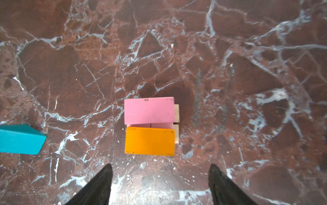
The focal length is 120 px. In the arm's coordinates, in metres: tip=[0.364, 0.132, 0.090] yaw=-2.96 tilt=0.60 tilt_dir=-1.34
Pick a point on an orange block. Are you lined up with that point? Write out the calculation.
Orange block: at (149, 141)
Going straight down, the gripper lands at: (159, 154)
Offset right in the picture ≈ -0.012 m
Offset up in the picture ≈ 0.014 m
Picture right, in the arm's axes = (cos(yaw), sin(yaw)) = (cos(-2.96), sin(-2.96)) = (-0.984, -0.181)
Picture up, in the arm's axes = (-sin(yaw), cos(yaw)) = (0.181, -0.984)
Move = offset right × picture right + offset up × picture up = -0.012 × (-0.984, -0.181) + 0.014 × (0.181, -0.984) = (0.014, -0.012) m
Target = tip + move = (0.364, 0.132) + (0.014, -0.012) = (0.378, 0.120) m
Distance to move = √(0.014² + (-0.012)²) = 0.018 m
Lined up (within 0.02 m)? 0.018 < 0.02, so yes
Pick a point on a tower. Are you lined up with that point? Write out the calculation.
Tower: at (149, 126)
Going straight down, the gripper lands at: (159, 154)
Offset right in the picture ≈ -0.013 m
Offset up in the picture ≈ 0.030 m
Picture right, in the arm's axes = (cos(yaw), sin(yaw)) = (cos(-2.96), sin(-2.96)) = (-0.984, -0.181)
Picture up, in the arm's axes = (-sin(yaw), cos(yaw)) = (0.181, -0.984)
Move = offset right × picture right + offset up × picture up = -0.013 × (-0.984, -0.181) + 0.030 × (0.181, -0.984) = (0.018, -0.027) m
Target = tip + move = (0.364, 0.132) + (0.018, -0.027) = (0.382, 0.105) m
Distance to move = √(0.018² + (-0.027)²) = 0.032 m
Lined up (within 0.02 m)? 0.032 ≥ 0.02, so no
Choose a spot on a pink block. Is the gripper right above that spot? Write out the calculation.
Pink block: at (149, 109)
Going straight down, the gripper lands at: (159, 154)
Offset right in the picture ≈ -0.011 m
Offset up in the picture ≈ 0.049 m
Picture right, in the arm's axes = (cos(yaw), sin(yaw)) = (cos(-2.96), sin(-2.96)) = (-0.984, -0.181)
Picture up, in the arm's axes = (-sin(yaw), cos(yaw)) = (0.181, -0.984)
Move = offset right × picture right + offset up × picture up = -0.011 × (-0.984, -0.181) + 0.049 × (0.181, -0.984) = (0.020, -0.046) m
Target = tip + move = (0.364, 0.132) + (0.020, -0.046) = (0.384, 0.086) m
Distance to move = √(0.020² + (-0.046)²) = 0.050 m
Lined up (within 0.02 m)? 0.050 ≥ 0.02, so no
